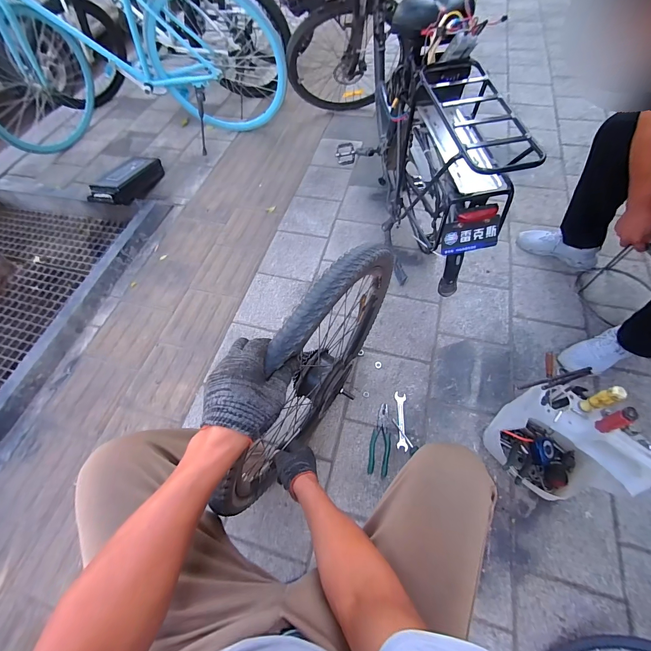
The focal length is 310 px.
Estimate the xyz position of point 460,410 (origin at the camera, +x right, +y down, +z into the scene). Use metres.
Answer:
(0.424, 0.266, 0.962)

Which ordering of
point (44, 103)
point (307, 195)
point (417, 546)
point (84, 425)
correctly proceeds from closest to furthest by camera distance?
point (417, 546) < point (84, 425) < point (307, 195) < point (44, 103)

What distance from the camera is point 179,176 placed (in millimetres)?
1636

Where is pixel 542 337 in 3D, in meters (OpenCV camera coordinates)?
(0.746, 0.040, 1.046)

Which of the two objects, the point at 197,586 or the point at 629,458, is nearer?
the point at 197,586

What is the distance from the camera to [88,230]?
5.204 ft

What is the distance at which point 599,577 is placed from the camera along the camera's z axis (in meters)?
0.73

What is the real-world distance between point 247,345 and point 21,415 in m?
1.12

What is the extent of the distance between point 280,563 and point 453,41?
1.36m

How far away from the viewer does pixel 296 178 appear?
1.57 meters

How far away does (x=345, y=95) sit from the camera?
174.9cm

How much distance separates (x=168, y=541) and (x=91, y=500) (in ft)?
0.82

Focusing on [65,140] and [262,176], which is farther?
[65,140]

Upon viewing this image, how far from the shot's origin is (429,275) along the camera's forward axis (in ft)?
3.96

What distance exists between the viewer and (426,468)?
457 mm

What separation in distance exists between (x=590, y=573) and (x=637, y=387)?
556 millimetres

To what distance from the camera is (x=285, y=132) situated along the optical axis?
178.1 centimetres

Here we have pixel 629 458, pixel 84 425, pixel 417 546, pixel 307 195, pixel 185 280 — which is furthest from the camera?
pixel 307 195

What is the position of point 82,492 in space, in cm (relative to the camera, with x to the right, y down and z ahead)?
(-36.5, 25.0, 47.0)

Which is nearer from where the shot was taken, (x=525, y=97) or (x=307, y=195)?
(x=307, y=195)

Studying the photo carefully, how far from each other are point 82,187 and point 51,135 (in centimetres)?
59.1

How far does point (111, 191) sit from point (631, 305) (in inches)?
83.37

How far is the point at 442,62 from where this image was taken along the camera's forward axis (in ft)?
2.57
